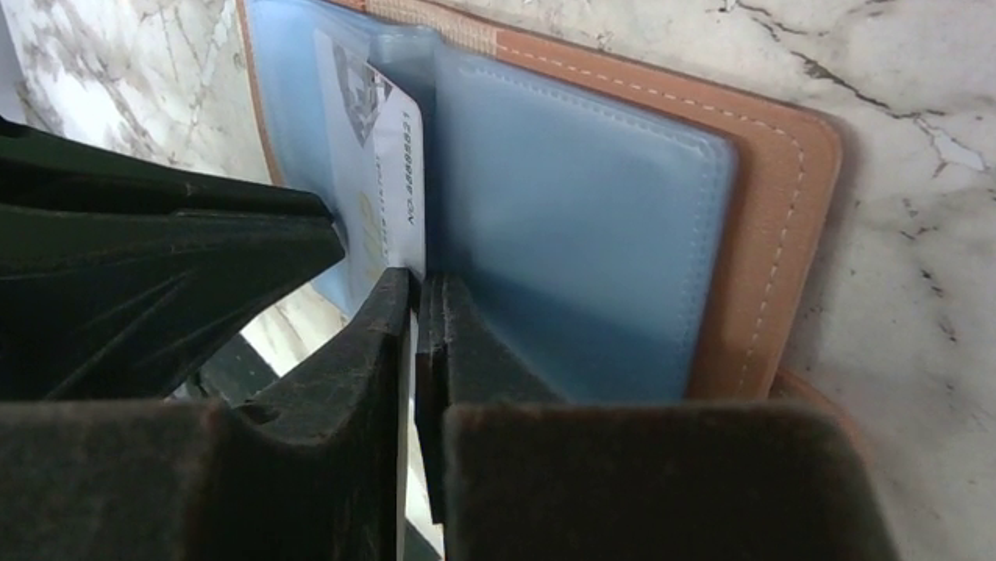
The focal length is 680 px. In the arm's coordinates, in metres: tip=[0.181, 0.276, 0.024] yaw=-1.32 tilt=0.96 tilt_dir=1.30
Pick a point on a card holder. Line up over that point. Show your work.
Card holder: pixel (575, 185)
Spot straight below the gripper: (470, 260)
Gap right in the image ≈ 0.034 m
Gap up in the image ≈ 0.035 m
Image right, in the arm's axes = (cos(yaw), sin(yaw)) = (cos(-1.32), sin(-1.32)) = (0.248, -0.969)
Image up, in the arm's axes = (-sin(yaw), cos(yaw)) = (0.969, 0.248)
Move = gap right · image right + gap up · image up = 0.034 · (0.248, -0.969) + 0.035 · (0.969, 0.248) = (0.042, -0.024) m
Target = tip + move = (0.181, 0.276) + (0.042, -0.024) = (0.223, 0.252) m
Distance to move = √(0.042² + (-0.024)²) = 0.048 m
Lined up before moving (within 0.02 m)? 0.048 ≥ 0.02, so no
